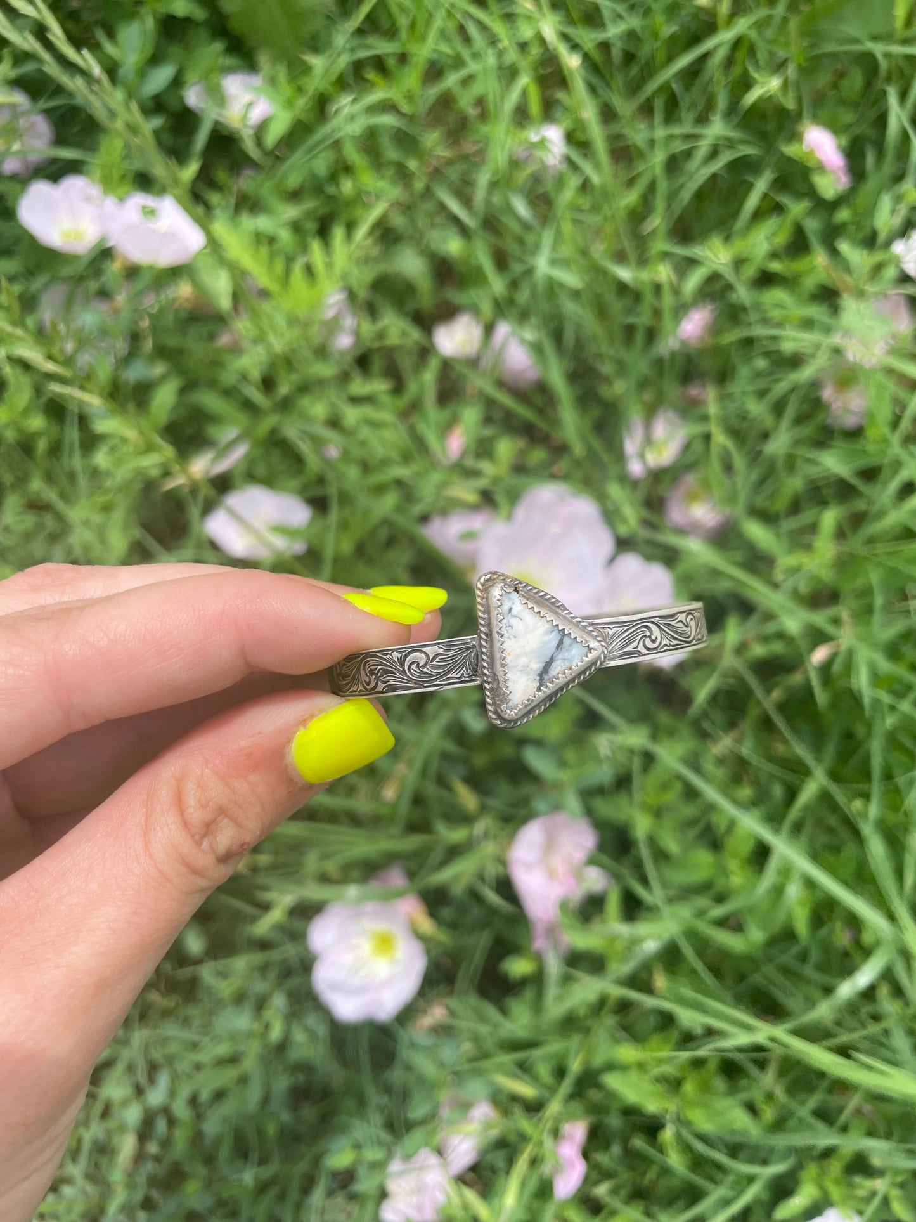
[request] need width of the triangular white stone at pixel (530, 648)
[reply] 1.7 centimeters.
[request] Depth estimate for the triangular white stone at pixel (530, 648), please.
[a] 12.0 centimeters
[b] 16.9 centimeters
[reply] b
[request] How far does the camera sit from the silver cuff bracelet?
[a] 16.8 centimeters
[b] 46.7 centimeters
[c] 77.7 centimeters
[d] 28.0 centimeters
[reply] a
